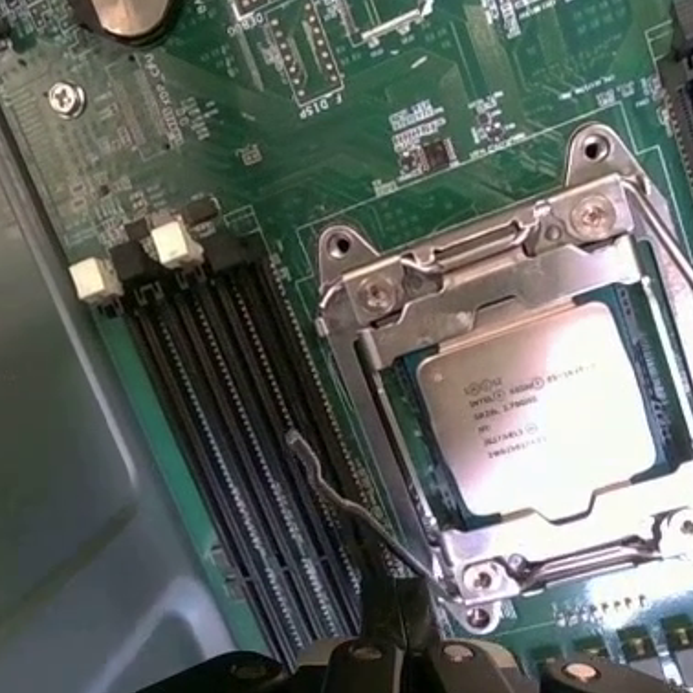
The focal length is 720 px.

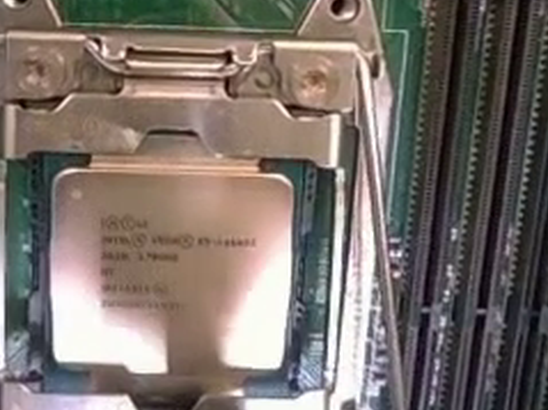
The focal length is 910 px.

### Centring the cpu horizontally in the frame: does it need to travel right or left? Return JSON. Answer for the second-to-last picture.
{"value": "left"}

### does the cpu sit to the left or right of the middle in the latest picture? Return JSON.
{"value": "left"}

